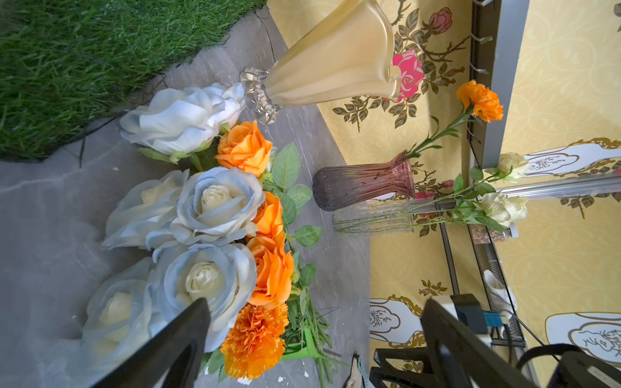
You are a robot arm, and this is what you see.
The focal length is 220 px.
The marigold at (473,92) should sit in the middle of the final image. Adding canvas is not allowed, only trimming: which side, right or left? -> left
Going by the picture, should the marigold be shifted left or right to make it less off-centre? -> left
